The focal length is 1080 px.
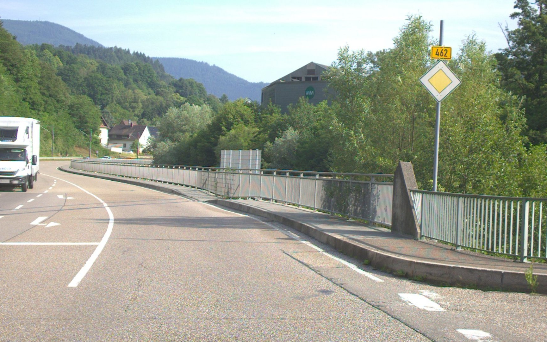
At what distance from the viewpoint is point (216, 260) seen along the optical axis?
18168mm

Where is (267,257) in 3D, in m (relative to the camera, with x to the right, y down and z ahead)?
(-0.11, 1.49, 18.93)

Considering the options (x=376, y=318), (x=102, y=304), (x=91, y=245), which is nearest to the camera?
(x=376, y=318)

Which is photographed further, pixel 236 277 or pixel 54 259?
pixel 54 259

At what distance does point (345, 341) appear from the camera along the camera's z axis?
9597mm

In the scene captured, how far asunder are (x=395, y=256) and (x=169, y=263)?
366 cm

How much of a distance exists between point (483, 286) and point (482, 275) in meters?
0.17

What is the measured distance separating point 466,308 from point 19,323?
16.0ft

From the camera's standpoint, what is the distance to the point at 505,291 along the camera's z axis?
13.4m

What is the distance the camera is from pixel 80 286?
13.9m

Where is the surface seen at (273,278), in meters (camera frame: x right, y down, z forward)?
(0.01, 1.51, 15.29)

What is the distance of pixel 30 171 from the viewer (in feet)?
175

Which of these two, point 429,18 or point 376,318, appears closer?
point 376,318

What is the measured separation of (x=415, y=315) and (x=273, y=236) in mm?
13151

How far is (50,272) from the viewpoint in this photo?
1587cm

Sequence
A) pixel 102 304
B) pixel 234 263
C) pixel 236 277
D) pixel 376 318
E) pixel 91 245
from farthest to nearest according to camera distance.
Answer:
pixel 91 245 > pixel 234 263 > pixel 236 277 > pixel 102 304 > pixel 376 318

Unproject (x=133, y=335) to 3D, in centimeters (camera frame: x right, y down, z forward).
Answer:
(-128, 150, 993)

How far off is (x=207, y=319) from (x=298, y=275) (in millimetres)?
4932

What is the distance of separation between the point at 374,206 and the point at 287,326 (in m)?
15.1

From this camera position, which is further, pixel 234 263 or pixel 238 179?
pixel 238 179

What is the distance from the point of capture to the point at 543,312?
464 inches

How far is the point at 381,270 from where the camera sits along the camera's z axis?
16.7m

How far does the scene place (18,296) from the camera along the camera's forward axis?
1285 centimetres
